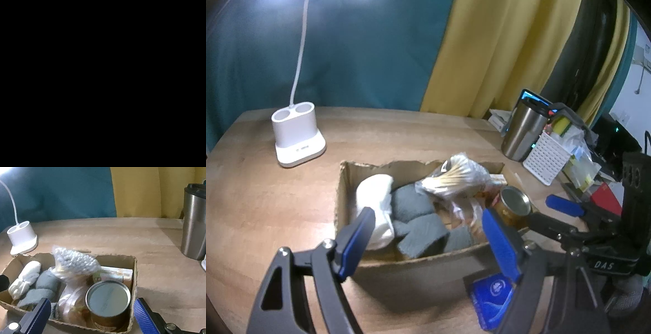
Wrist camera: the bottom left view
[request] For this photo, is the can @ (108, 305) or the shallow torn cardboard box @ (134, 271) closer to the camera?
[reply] can
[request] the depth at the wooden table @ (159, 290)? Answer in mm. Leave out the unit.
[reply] 223
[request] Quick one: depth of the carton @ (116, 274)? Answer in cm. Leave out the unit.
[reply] 20.1
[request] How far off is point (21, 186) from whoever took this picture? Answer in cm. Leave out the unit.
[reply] 43.5
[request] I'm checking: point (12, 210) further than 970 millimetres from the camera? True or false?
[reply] False
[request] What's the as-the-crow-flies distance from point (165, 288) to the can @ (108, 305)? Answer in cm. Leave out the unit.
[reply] 13.5
